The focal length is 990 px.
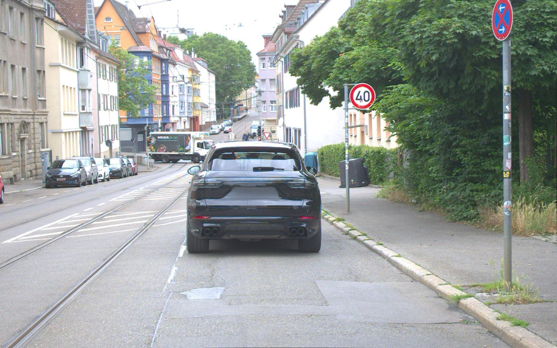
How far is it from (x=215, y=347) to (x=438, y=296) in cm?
366

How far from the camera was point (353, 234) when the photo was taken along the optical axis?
18243 mm

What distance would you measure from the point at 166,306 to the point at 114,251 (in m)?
6.01

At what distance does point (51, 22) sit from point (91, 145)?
18.0 metres

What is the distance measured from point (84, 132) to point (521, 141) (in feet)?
201

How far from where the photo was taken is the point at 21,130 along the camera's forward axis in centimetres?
5589

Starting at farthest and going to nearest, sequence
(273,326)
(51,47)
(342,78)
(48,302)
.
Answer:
(51,47), (342,78), (48,302), (273,326)

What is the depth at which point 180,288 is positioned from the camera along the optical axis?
10.8 meters

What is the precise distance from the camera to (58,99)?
6852 cm

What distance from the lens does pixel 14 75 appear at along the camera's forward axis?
5224 cm

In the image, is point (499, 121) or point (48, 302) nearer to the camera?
point (48, 302)

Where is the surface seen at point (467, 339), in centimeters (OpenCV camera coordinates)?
(159, 141, 831)

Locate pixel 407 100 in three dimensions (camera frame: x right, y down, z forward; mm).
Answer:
(2854, -1531, 21741)

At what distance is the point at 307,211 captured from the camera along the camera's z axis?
44.8 ft

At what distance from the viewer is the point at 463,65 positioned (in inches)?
643

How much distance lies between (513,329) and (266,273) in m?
4.51

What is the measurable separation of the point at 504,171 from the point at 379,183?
18.0 m

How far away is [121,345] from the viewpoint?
25.7 ft

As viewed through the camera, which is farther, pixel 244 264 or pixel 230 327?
pixel 244 264

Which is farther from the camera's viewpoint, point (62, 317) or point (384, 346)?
point (62, 317)

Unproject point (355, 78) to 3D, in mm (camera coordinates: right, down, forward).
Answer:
(1859, -2160, 23483)

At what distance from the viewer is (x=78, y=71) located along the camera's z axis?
73.0m

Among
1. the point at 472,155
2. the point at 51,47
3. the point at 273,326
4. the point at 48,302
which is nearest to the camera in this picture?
the point at 273,326
